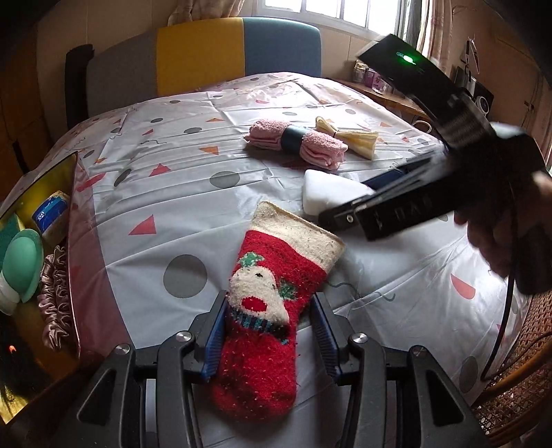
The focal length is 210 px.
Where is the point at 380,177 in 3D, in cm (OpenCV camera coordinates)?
(10.7, -6.1, 18.2)

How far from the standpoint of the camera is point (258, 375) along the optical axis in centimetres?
7.8

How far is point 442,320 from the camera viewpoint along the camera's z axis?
4.51 inches

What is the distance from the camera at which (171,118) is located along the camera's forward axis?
37.5 centimetres

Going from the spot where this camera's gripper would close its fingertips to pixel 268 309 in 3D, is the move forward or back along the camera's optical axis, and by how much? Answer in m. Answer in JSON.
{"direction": "back", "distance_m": 0.038}

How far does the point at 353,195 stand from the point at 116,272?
0.198 m

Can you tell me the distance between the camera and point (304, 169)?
232 millimetres

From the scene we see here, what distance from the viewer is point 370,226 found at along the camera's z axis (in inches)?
4.26

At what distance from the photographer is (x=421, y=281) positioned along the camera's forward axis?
13.8 cm

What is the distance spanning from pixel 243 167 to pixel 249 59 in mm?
820

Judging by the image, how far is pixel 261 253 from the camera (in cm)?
12.1

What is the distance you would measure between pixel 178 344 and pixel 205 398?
42 millimetres

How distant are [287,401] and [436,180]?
125 millimetres

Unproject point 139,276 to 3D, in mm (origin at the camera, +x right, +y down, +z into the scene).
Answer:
(-91, 25, 125)

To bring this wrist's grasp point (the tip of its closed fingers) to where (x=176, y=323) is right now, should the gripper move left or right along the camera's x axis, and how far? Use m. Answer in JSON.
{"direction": "left", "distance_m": 0.055}

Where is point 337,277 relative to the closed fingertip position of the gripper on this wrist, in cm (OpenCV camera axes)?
(4.5, -0.9, 0.8)

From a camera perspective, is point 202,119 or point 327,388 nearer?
point 327,388

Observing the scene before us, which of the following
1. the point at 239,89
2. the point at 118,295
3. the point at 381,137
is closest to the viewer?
the point at 118,295

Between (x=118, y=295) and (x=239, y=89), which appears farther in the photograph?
(x=239, y=89)

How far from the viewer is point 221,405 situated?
7.4 cm

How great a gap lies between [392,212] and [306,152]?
159 mm

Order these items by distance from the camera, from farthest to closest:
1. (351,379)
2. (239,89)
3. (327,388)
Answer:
(239,89) → (327,388) → (351,379)

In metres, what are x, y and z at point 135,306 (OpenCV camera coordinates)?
(-0.087, 0.042, 0.111)

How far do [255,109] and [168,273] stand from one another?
1.299 ft

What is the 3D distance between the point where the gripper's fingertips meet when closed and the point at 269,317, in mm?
40

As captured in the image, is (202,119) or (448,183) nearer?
(448,183)

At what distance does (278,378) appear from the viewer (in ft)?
0.261
